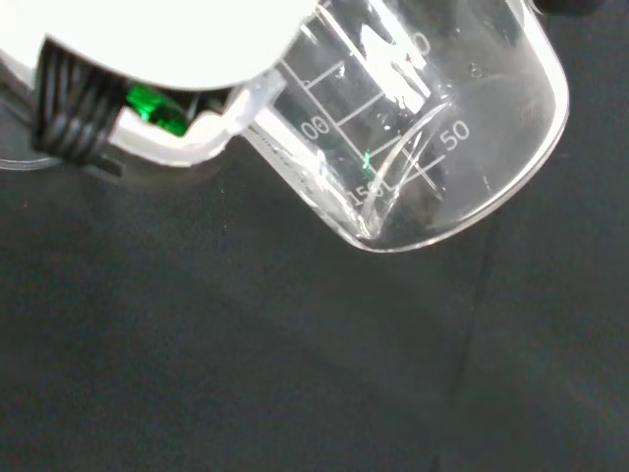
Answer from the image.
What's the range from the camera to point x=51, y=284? 8.6 in
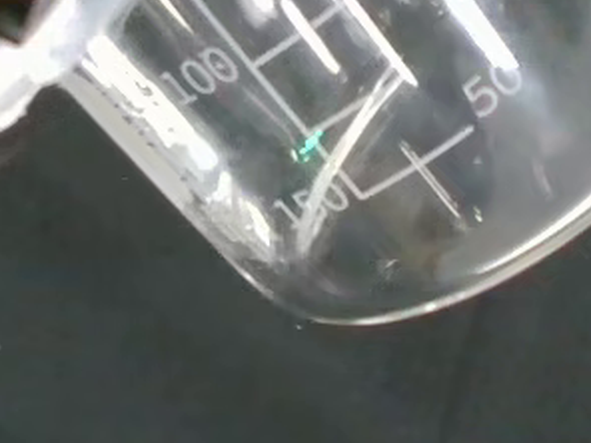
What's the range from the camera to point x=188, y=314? 11.9 in
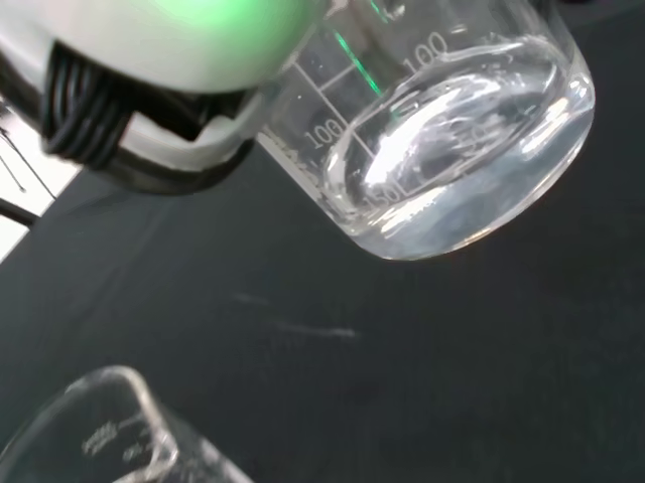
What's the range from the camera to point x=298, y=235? 16.7 in
